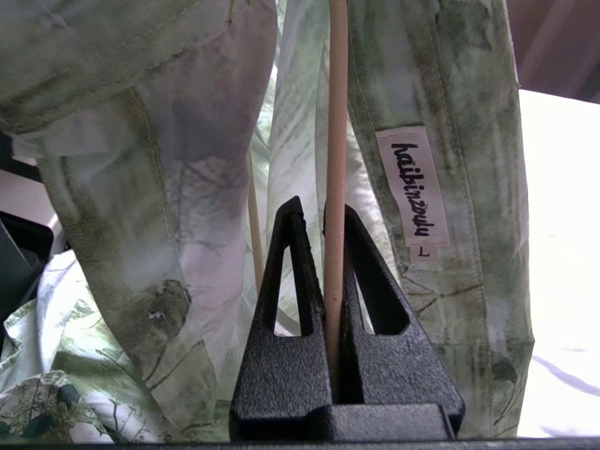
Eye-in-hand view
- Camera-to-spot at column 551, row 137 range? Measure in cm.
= 65.2
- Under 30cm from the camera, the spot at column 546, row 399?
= no
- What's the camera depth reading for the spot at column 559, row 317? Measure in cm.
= 44.9
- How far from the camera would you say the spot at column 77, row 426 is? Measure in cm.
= 30.4
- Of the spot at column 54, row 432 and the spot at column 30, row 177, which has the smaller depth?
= spot at column 54, row 432
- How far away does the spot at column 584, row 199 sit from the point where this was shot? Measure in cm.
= 57.0
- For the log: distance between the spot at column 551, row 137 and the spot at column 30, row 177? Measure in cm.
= 76.7
